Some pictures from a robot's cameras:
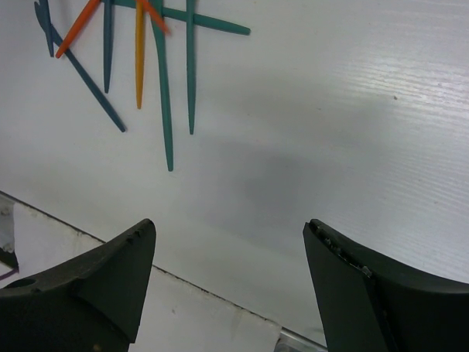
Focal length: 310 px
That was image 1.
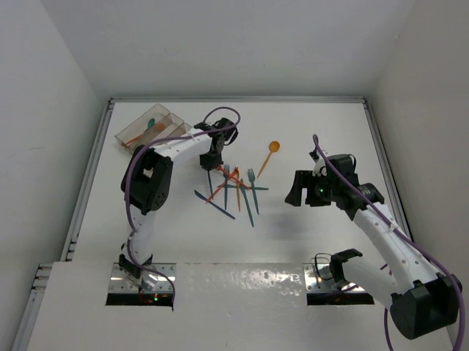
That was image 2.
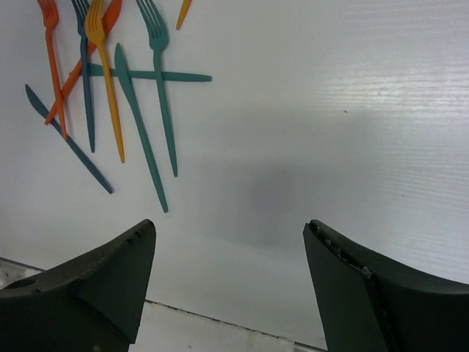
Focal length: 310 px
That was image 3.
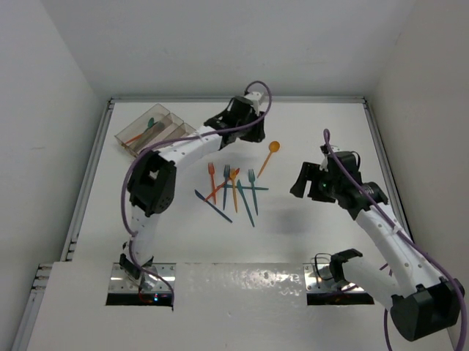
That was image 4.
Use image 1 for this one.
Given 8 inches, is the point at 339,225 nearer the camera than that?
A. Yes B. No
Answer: B
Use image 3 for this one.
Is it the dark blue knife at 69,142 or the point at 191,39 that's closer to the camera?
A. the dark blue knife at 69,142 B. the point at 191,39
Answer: B
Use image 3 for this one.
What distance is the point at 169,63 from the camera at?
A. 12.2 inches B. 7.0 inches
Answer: A
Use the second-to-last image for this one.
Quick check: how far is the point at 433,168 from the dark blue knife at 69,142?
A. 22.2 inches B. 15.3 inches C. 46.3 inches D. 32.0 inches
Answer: B
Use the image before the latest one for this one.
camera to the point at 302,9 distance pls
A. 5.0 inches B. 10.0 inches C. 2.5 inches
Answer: B
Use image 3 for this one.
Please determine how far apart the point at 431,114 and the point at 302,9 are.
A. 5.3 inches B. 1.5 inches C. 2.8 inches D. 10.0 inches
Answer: A
